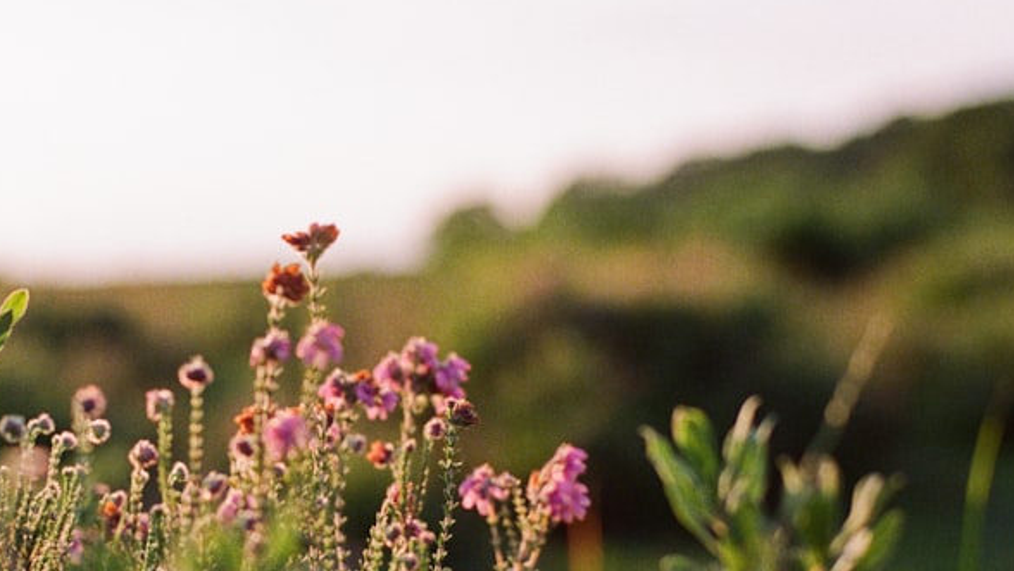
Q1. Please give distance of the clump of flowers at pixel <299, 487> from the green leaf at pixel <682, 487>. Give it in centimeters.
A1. About 20 cm.

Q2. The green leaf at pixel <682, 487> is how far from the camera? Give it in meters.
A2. About 0.60 m.

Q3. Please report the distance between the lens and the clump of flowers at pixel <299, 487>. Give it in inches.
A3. About 31 in.

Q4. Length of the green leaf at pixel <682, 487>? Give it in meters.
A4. About 0.03 m.

